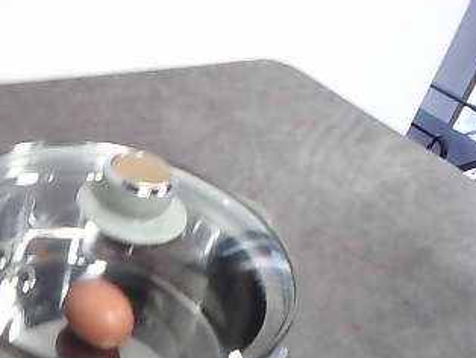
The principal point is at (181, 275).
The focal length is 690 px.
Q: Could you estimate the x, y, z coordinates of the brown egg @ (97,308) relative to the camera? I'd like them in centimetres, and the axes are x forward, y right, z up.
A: 48.4, -5.9, -2.3
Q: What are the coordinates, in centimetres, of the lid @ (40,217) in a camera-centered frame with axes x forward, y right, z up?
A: 48.7, -10.0, 4.1
